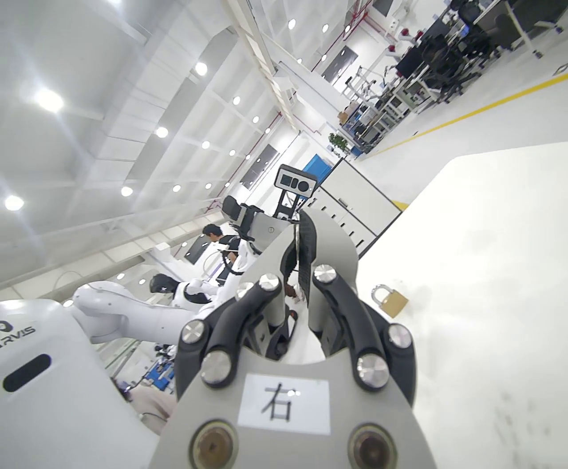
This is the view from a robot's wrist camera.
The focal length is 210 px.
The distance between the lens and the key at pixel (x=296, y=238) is 0.11 metres.
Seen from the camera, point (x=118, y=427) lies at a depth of 0.32 metres.
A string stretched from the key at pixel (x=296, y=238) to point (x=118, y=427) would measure 0.50 metres.
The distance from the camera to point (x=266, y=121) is 6.11 metres.
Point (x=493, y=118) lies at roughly 1.86 metres from the camera.
